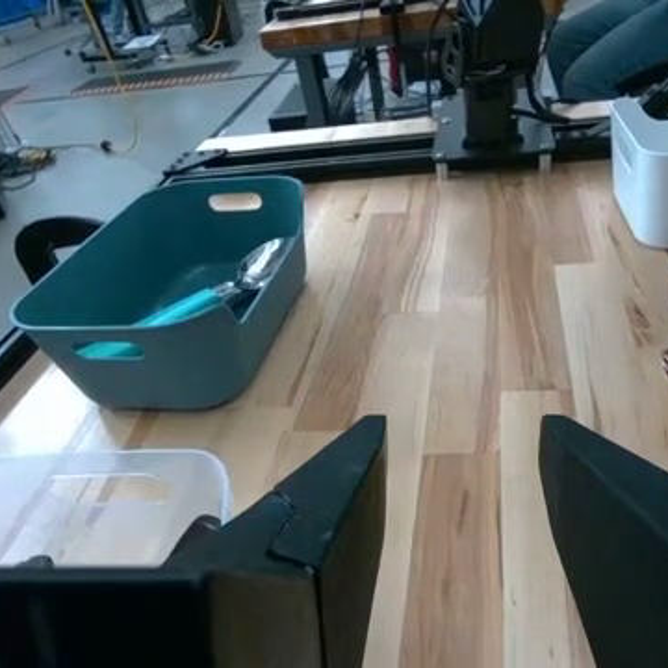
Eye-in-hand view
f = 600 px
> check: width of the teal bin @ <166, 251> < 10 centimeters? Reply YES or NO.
NO.
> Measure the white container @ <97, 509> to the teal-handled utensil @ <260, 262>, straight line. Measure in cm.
21.5 centimeters.
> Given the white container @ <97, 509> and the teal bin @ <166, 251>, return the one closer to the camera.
The white container.
